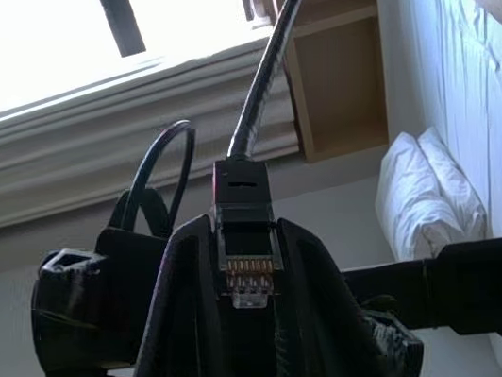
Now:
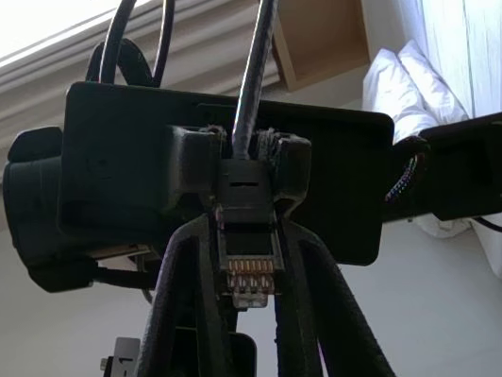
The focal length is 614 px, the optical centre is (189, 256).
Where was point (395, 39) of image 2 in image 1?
[416, 124]
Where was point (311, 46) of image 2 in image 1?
[331, 122]
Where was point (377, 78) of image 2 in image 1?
[396, 160]
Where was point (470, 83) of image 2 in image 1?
[488, 177]
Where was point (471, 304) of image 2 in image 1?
out of view
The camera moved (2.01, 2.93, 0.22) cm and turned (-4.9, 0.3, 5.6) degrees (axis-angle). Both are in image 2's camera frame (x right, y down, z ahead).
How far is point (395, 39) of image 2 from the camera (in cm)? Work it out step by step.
Same point in image 1: (416, 124)
Lens distortion: small
With the camera's turn undone = (416, 124) rotated by (4.9, -0.3, -5.6) degrees = (401, 46)
Disparity in y = 46 - 39 = 7 px, too small to triangulate
Estimated depth ≈ 251.9 cm
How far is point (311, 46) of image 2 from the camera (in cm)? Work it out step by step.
Same point in image 1: (331, 122)
Lens distortion: small
With the camera's turn undone = (331, 122) rotated by (4.9, -0.3, -5.6) degrees = (314, 53)
Disparity in y = 53 - 46 = 7 px, too small to triangulate
Estimated depth ≈ 303.2 cm
